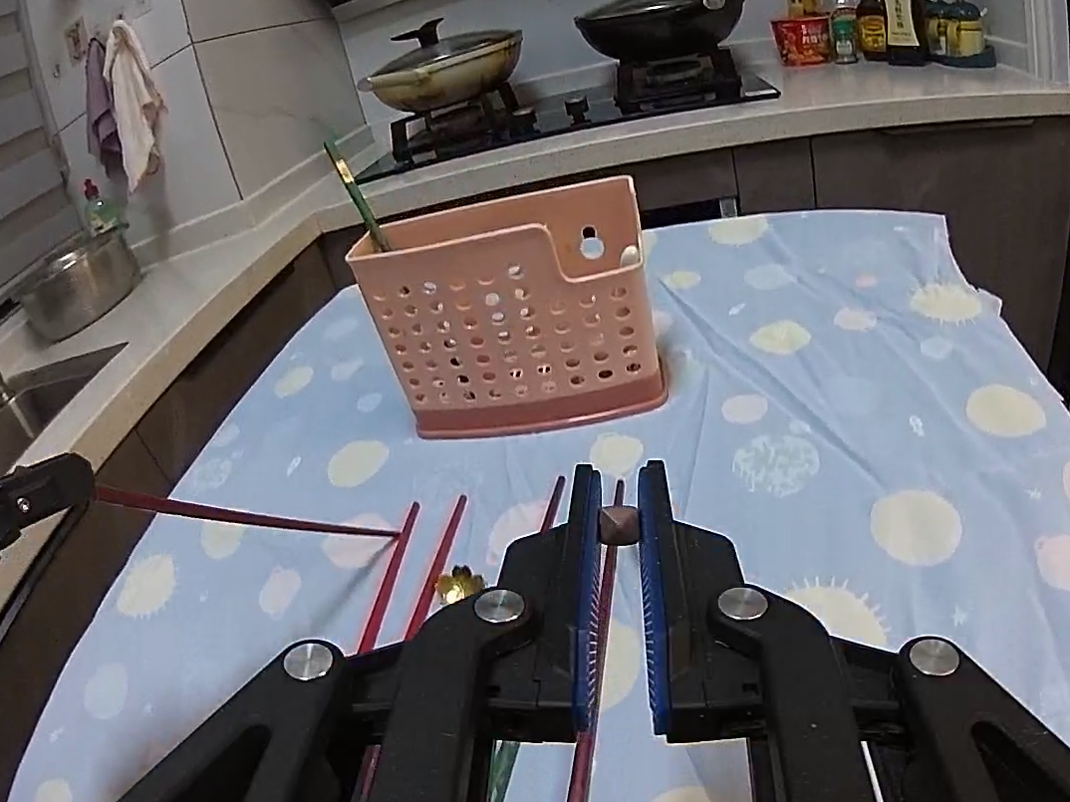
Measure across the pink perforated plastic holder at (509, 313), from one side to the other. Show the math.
True size ≈ 16.0 cm
Opposite edges: (486, 203), (530, 430)
Apparent size = √((530 - 486)² + (430 - 203)²) = 231 px
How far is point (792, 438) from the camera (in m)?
0.365
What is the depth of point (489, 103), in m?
1.113
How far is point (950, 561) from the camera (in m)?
0.264
